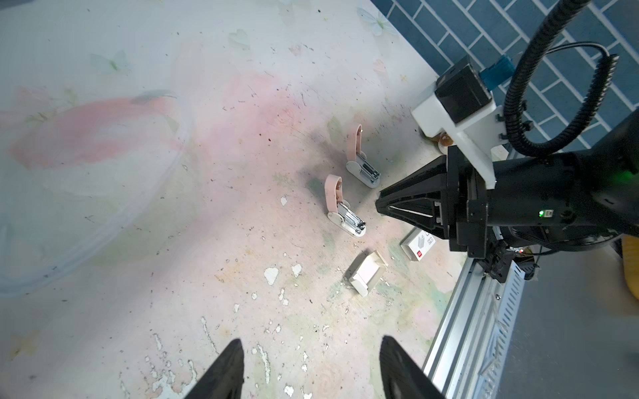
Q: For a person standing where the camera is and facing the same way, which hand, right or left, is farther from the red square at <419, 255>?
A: left
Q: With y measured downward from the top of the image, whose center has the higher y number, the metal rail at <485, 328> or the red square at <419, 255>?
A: the metal rail
